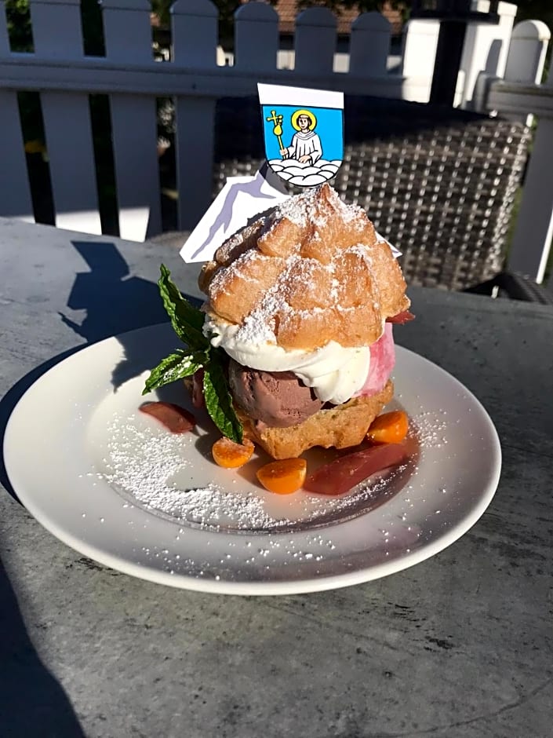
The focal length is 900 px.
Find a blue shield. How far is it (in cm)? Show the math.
Pixel: (303, 140)
Endpoints: (268, 85), (327, 180)
Span in pixels = sqrt((327 - 268)^2 + (180 - 85)^2) = 112 px
True span: about 5.8 cm
Depth = focal length * true span / span in pixels = 900 * 5.8 / 112 = 46.6 cm
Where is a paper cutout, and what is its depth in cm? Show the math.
Pixel: (287, 166)
Endpoints: (190, 263), (339, 93)
Span in pixels = sqrt((339 - 190)^2 + (263 - 93)^2) = 226 px
True span: about 11.9 cm
Depth = focal length * true span / span in pixels = 900 * 11.9 / 226 = 47.4 cm
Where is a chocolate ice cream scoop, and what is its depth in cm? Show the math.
Pixel: (272, 396)
Endpoints: (228, 378), (315, 412)
Span in pixels = sqrt((315 - 228)^2 + (412 - 378)^2) = 93 px
True span: about 4.5 cm
Depth = focal length * true span / span in pixels = 900 * 4.5 / 93 = 43.5 cm
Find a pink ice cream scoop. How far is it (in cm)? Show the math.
Pixel: (380, 363)
Endpoints: (369, 396), (391, 323)
Span in pixels = sqrt((391 - 369)^2 + (396 - 323)^2) = 76 px
True span: about 3.8 cm
Depth = focal length * true span / span in pixels = 900 * 3.8 / 76 = 45.0 cm
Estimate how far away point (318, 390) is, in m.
0.44
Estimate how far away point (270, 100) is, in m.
0.46
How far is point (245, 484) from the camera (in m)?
0.43
